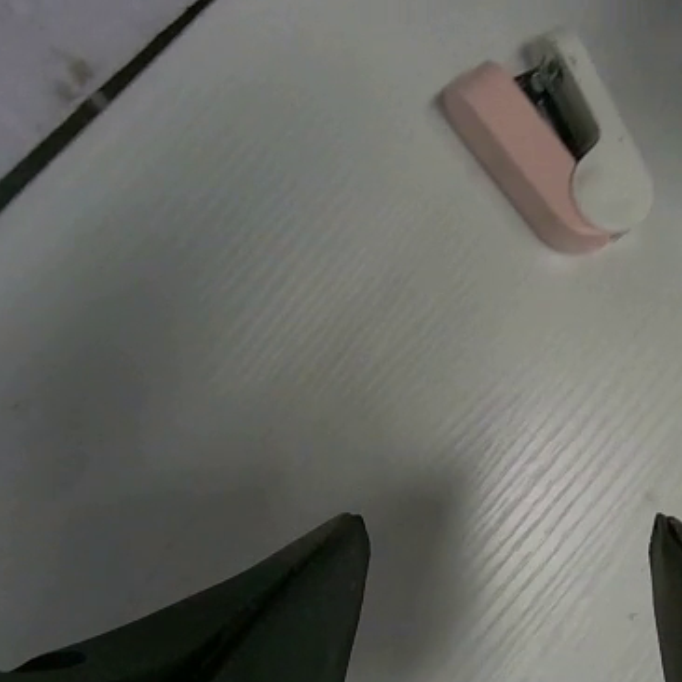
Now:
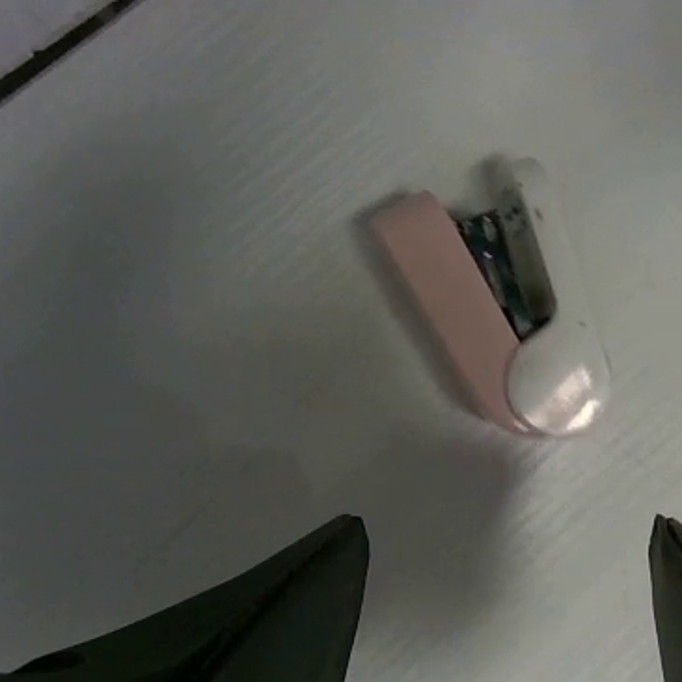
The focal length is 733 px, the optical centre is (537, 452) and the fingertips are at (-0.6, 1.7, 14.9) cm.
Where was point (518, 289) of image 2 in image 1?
[568, 123]
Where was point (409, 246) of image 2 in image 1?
[483, 99]
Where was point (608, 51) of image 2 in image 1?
out of view
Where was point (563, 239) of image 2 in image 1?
[594, 79]
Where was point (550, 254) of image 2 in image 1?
[587, 88]
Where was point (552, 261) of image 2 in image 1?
[589, 95]
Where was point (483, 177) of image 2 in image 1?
[523, 56]
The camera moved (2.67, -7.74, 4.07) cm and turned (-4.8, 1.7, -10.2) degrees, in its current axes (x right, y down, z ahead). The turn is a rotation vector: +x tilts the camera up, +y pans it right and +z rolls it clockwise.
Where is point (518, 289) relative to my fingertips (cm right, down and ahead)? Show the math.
Same point in image 1: (568, 123)
Lens distortion: small
With the camera's turn undone = (568, 123) rotated by (4.8, -1.7, 10.2) degrees = (613, 57)
Disparity in y = 57 - 289 = -232 px
Pixels from centre = 57 - 452 = -395 px
Depth = (focal length * move down - pixels from centre * move ahead) / disparity = (733 * (-7.74) - (-395) * 4.07) / (-232) = (-5673.42 - (-1607.65)) / (-232) = -4065.77 / (-232) = 17.5 cm
Right of the camera = (x - centre x) * depth / focal length = (518 - 537) * 17.5 / 733 = -0.5 cm
Down from the camera = (y - centre y) * depth / focal length = (289 - 452) * 17.5 / 733 = -3.9 cm
Offset = (right, down, depth) - fingertips = (-0.5, -3.9, 17.5) - (-0.6, 1.7, 14.9) = (0.1, -5.6, 2.6) cm
Would closing now pinch that exact spot? no
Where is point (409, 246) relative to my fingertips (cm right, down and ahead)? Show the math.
Same point in image 1: (483, 99)
Lens distortion: small
With the camera's turn undone = (483, 99) rotated by (4.8, -1.7, 10.2) degrees = (530, 13)
Disparity in y = 13 - 246 = -233 px
Pixels from centre = 13 - 452 = -439 px
Depth = (focal length * move down - pixels from centre * move ahead) / disparity = (733 * (-7.74) - (-439) * 4.07) / (-233) = (-5673.42 - (-1786.73)) / (-233) = -3886.69 / (-233) = 16.7 cm
Right of the camera = (x - centre x) * depth / focal length = (409 - 537) * 16.7 / 733 = -2.9 cm
Down from the camera = (y - centre y) * depth / focal length = (246 - 452) * 16.7 / 733 = -4.7 cm
Offset = (right, down, depth) - fingertips = (-2.9, -4.7, 16.7) - (-0.6, 1.7, 14.9) = (-2.3, -6.4, 1.8) cm
Would closing now pinch that exact spot? no
